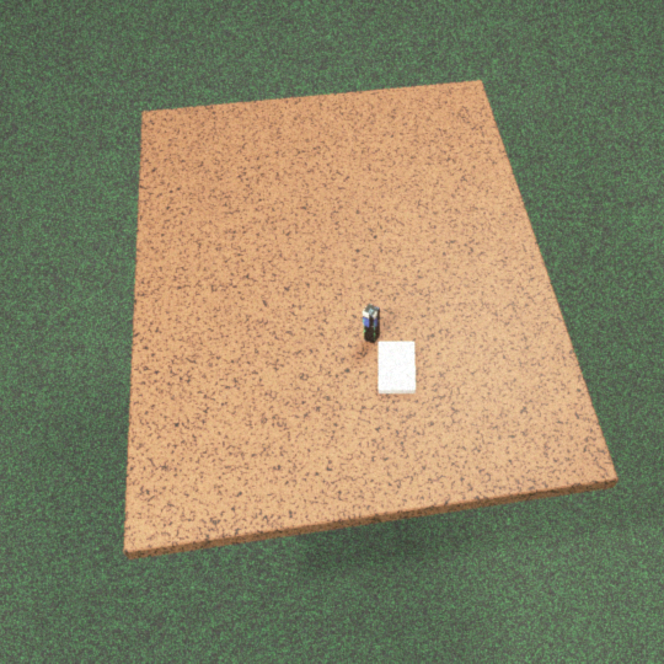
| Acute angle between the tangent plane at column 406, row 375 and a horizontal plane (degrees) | 0 |
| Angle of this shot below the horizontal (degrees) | 55 |
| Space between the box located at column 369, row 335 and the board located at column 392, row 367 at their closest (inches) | 0.3 |
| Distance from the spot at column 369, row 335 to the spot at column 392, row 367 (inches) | 2.4 |
